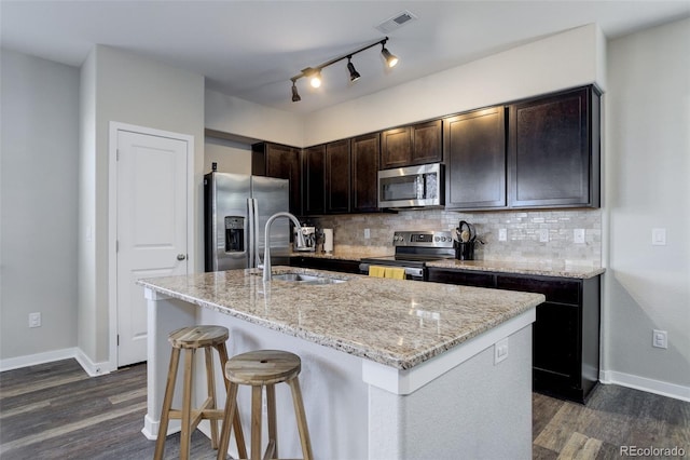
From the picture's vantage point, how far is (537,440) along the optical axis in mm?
2107

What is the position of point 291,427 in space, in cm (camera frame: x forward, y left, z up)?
(168, 24, -88)

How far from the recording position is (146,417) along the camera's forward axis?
86.1 inches

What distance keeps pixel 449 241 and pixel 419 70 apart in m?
1.68

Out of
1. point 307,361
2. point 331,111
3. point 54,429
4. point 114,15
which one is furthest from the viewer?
point 331,111

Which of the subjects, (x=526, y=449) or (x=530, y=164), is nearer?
(x=526, y=449)

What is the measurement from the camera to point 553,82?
9.50ft

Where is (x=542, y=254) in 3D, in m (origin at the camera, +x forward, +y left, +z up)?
(3.21, -1.68, -0.21)

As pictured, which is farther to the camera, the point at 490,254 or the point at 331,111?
the point at 331,111

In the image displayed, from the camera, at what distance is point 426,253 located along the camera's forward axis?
3.96 meters

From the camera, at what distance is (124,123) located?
327 cm

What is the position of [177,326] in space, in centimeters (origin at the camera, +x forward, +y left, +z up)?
(223, 99, -57)

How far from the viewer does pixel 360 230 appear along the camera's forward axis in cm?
471

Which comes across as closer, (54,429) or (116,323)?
(54,429)

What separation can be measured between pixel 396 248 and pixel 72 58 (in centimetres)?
359

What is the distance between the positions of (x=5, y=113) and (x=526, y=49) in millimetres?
4405

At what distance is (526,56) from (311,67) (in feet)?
6.05

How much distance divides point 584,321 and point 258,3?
3.08 m

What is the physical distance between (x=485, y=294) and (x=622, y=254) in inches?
74.7

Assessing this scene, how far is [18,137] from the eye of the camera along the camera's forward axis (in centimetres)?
329

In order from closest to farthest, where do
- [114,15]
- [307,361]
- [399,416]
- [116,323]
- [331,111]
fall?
1. [399,416]
2. [307,361]
3. [114,15]
4. [116,323]
5. [331,111]

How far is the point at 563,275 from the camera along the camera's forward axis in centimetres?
257

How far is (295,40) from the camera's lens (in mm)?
3004
